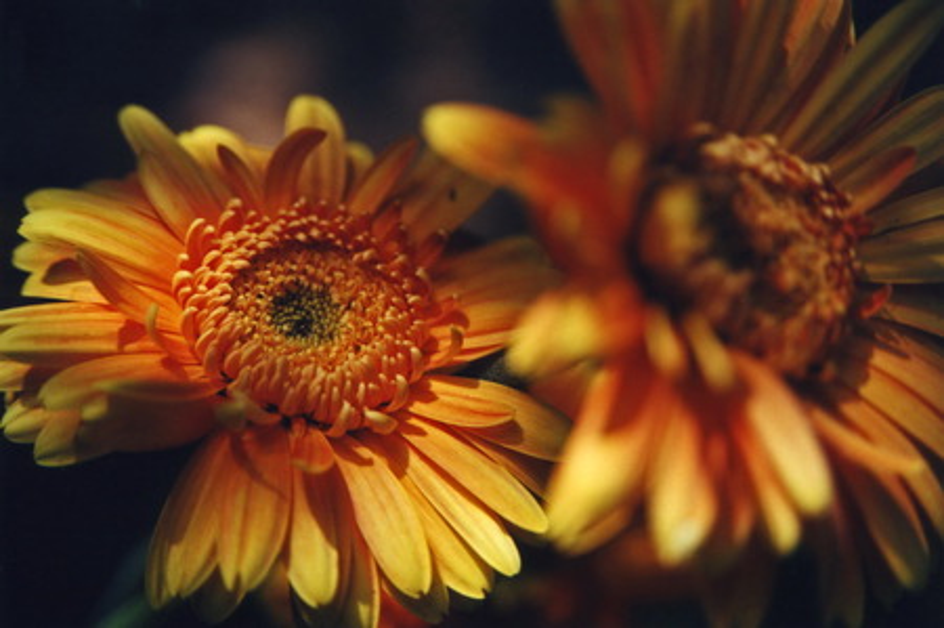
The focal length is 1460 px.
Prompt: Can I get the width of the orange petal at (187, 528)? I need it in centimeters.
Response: 0.8 cm.

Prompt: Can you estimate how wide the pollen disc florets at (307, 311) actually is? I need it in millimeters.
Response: 41 mm.

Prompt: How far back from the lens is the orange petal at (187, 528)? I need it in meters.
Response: 0.208 m.

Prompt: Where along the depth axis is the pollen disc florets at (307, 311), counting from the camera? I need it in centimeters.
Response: 23.3 cm.

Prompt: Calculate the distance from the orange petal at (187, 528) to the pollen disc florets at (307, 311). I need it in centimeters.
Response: 4.2 cm.

